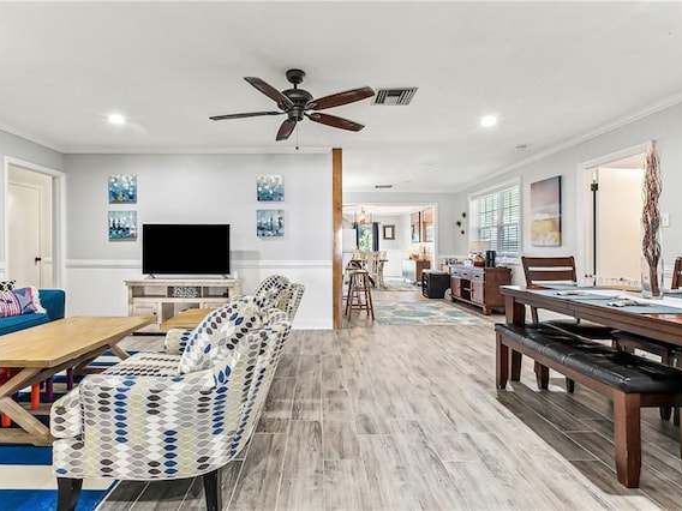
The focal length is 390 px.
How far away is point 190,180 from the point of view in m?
5.50

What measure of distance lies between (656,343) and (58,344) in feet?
12.0

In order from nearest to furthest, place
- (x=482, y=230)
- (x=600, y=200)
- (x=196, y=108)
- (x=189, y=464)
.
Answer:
(x=189, y=464) < (x=196, y=108) < (x=600, y=200) < (x=482, y=230)

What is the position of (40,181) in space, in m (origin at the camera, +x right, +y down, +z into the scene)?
(-4.84, -1.19, 6.35)

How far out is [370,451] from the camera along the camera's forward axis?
2129 mm

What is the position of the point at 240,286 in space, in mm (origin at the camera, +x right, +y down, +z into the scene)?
(-1364, 416, 5364)

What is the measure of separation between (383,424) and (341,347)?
2.00 metres

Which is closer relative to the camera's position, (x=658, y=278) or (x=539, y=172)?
(x=658, y=278)

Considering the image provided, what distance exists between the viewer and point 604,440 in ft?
7.32

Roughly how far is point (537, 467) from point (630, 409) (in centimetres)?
52

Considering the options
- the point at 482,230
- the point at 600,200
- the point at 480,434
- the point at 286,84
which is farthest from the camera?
the point at 482,230

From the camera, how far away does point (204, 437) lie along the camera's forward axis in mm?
1541

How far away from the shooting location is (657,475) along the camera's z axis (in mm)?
1884

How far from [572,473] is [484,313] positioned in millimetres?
4774

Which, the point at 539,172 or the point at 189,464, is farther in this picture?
the point at 539,172

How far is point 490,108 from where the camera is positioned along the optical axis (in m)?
3.92

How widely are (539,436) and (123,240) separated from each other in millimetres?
5438

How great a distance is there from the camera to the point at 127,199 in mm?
5474

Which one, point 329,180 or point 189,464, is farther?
point 329,180

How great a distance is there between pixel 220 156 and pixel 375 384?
3875 millimetres

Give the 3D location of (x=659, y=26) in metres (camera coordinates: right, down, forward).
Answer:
(1.99, -1.43, 2.45)

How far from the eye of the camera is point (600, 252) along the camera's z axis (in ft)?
16.5

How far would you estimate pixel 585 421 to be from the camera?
249 centimetres
